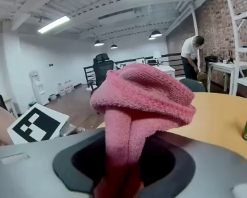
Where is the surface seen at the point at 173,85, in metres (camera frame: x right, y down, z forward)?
(0.038, -0.010, 0.072)

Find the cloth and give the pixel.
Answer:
(140, 103)

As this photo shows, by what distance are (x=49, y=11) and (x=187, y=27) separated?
4.97 metres

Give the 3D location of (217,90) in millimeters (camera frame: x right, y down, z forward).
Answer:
(2353, -100, 1981)

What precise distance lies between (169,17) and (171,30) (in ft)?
3.39

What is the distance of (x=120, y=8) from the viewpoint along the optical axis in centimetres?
240.1

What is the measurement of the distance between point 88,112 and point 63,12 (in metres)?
3.33

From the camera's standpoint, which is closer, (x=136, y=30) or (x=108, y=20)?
(x=108, y=20)

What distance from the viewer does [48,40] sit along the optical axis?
3.21 m

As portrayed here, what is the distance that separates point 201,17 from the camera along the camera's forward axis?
1.86m

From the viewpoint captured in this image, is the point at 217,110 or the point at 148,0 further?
the point at 148,0

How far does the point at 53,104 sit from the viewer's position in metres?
3.21

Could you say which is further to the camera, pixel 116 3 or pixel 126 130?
pixel 116 3

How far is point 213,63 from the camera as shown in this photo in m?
1.49

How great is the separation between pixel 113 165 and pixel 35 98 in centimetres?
424.8

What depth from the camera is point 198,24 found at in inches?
85.11

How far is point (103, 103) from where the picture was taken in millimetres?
77

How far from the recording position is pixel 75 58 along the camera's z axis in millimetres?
4945
